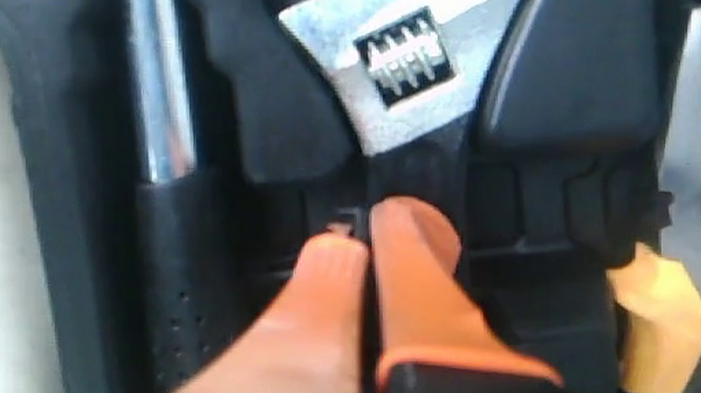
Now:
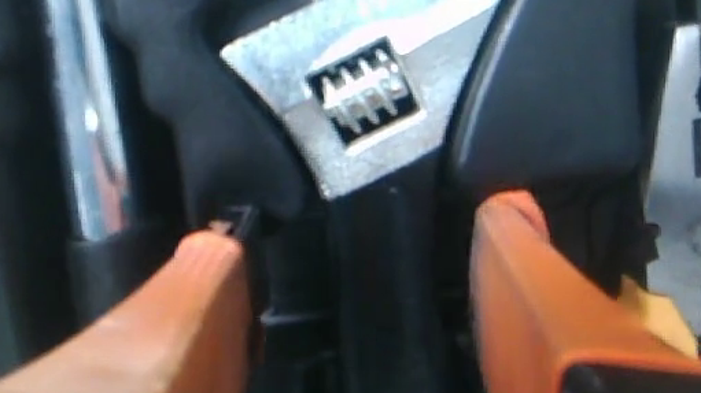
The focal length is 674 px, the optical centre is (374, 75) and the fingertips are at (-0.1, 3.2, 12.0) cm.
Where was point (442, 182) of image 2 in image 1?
[473, 144]
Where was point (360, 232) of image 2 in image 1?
[397, 187]
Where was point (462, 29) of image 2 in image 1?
[497, 1]
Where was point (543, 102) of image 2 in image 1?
[568, 71]
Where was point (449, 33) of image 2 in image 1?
[484, 5]
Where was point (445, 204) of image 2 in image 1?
[476, 165]
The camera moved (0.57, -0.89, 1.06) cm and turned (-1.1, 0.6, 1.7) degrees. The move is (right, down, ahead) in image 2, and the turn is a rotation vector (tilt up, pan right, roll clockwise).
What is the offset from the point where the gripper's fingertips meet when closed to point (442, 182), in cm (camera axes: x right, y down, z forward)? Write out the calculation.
Same point in image 1: (473, 144)
Lens distortion: small
With the camera's turn undone = (473, 144) rotated by (1.1, -0.6, -1.7) degrees = (467, 128)
Disparity in y = 128 - 182 = -54 px
Pixels from centre = 128 - 75 = 53 px
Depth = (focal length · move down - pixels from centre · move ahead) / disparity = (674 · (-0.89) - 53 · 1.06) / (-54) = (-599.86 - 56.18) / (-54) = -656.04 / (-54) = 12.1 cm
Right of the camera = (x - centre x) · depth / focal length = (442 - 374) · 12.1 / 674 = 1.2 cm
Down from the camera = (y - centre y) · depth / focal length = (182 - 75) · 12.1 / 674 = 1.9 cm
Offset = (right, down, depth) - fingertips = (1.2, 1.9, 12.1) - (-0.1, 3.2, 12.0) = (1.3, -1.3, 0.1) cm
Between the fingers? maybe
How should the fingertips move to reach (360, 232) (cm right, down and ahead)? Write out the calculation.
Same point in image 1: (397, 187)
Lens distortion: small
With the camera's turn undone = (397, 187) rotated by (1.1, -0.6, -1.7) degrees = (393, 173)
Disparity in y = 173 - 232 = -59 px
Pixels from centre = 173 - 75 = 98 px
Depth = (focal length · move down - pixels from centre · move ahead) / disparity = (674 · (-0.89) - 98 · 1.06) / (-59) = (-599.86 - 103.88) / (-59) = -703.74 / (-59) = 11.9 cm
Right of the camera = (x - centre x) · depth / focal length = (360 - 374) · 11.9 / 674 = -0.2 cm
Down from the camera = (y - centre y) · depth / focal length = (232 - 75) · 11.9 / 674 = 2.8 cm
Offset = (right, down, depth) - fingertips = (-0.2, 2.8, 11.9) - (-0.1, 3.2, 12.0) = (-0.1, -0.4, -0.1) cm
Between the fingers? yes
